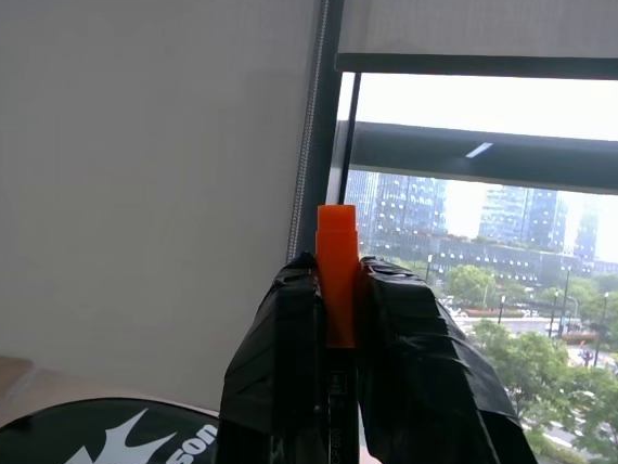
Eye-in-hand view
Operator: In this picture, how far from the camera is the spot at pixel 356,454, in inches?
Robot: 3.2 in
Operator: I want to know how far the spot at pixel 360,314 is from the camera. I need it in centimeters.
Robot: 8.4 cm
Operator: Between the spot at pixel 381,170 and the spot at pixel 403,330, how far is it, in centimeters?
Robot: 77.2 cm
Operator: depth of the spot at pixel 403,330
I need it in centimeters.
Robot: 6.6 cm
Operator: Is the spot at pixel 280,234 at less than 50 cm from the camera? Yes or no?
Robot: no
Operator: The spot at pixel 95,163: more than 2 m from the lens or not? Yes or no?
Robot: no
